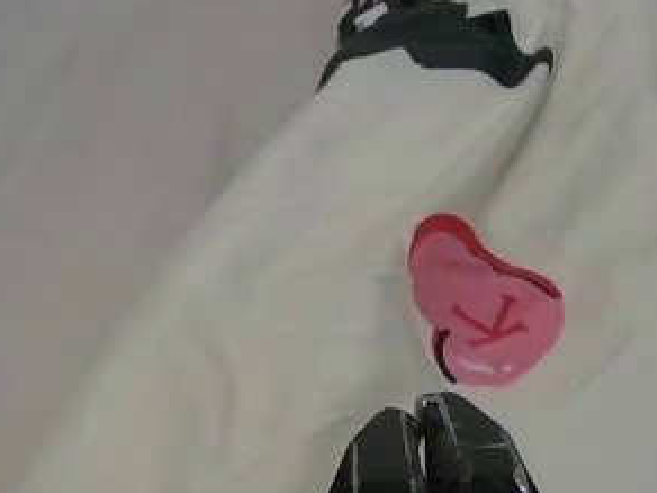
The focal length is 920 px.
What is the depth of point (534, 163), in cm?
38.8
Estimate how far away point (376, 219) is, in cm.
33.1
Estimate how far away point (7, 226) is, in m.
0.429
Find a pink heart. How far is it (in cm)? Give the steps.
Location: (482, 305)
Edge pixels: (408, 267), (544, 359)
Size in pixels = √((544 - 408)² + (359 - 267)²) = 164 px
True size ≈ 5.6 cm
Distance from the camera = focal length · true size / size in pixels = 920 · 5.6 / 164 = 31.4 cm
